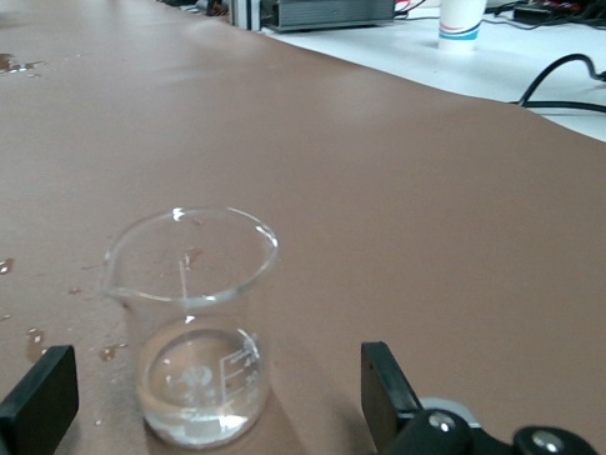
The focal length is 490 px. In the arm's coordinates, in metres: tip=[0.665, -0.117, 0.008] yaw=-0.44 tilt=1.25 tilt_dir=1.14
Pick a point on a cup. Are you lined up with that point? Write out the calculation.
Cup: at (188, 270)
Where the gripper would land, going straight down: (221, 362)
Offset right in the picture ≈ -0.019 m
Offset up in the picture ≈ 0.069 m
Picture right, in the arm's axes = (cos(yaw), sin(yaw)) = (cos(-0.44), sin(-0.44)) = (0.905, -0.426)
Picture up, in the arm's axes = (-sin(yaw), cos(yaw)) = (0.426, 0.905)
Move = offset right × picture right + offset up × picture up = -0.019 × (0.905, -0.426) + 0.069 × (0.426, 0.905) = (0.012, 0.071) m
New position = tip + move = (0.665, -0.117) + (0.012, 0.071) = (0.677, -0.046) m
Distance to move = √(0.012² + 0.071²) = 0.072 m
Lined up (within 0.02 m)? 0.072 ≥ 0.02, so no
